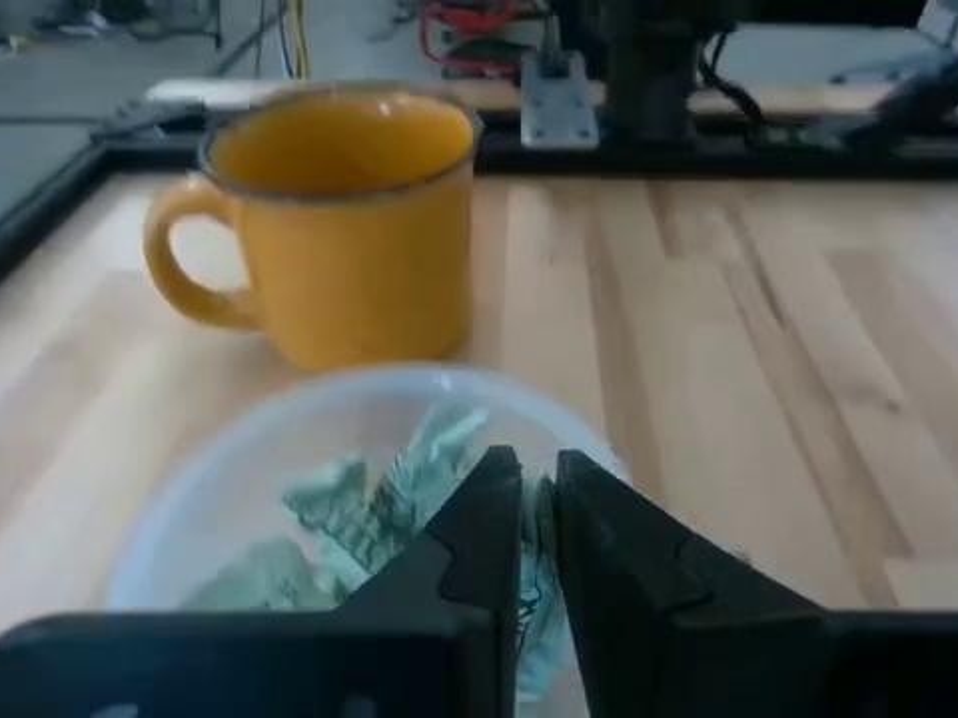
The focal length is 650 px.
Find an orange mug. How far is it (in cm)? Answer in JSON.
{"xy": [334, 172], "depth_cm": 30.0}
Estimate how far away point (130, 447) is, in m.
0.259
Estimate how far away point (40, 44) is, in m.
3.378
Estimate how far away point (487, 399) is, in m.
0.158
